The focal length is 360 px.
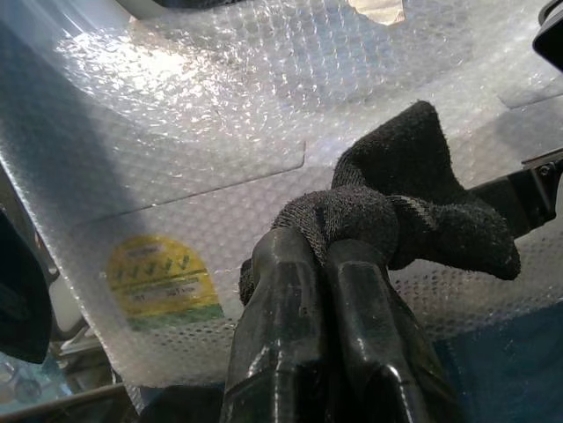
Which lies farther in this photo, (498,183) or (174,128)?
(174,128)

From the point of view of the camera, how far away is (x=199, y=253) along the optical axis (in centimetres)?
26.1

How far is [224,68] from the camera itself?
23.2 cm

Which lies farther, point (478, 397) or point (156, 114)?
point (478, 397)

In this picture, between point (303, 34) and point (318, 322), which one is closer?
point (318, 322)

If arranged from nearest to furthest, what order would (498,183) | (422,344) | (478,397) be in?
(422,344) < (498,183) < (478,397)

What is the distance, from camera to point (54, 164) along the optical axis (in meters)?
0.244

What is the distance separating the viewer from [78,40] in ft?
0.733

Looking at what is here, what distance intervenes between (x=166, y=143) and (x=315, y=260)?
183 mm

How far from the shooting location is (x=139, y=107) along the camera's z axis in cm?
23.3

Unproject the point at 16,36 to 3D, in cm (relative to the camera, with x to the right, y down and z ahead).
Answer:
(-16.1, -10.5, 21.6)

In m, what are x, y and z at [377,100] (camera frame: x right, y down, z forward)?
(0.061, -0.072, 0.233)

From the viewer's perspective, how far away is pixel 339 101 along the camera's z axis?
233 mm

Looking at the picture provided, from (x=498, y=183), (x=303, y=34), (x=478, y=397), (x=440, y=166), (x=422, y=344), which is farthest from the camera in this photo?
(x=478, y=397)

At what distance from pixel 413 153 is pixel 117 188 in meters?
0.196

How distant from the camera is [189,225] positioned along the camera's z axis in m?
0.254

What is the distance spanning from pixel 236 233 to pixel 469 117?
0.577ft

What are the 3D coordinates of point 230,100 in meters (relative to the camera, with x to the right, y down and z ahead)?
(-0.035, -0.072, 0.234)

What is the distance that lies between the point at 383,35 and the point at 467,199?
131 mm

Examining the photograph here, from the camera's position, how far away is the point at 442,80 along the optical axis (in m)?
0.231

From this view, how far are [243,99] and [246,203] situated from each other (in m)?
0.069

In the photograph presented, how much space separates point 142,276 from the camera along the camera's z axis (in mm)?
270

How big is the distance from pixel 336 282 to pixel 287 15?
0.677 ft
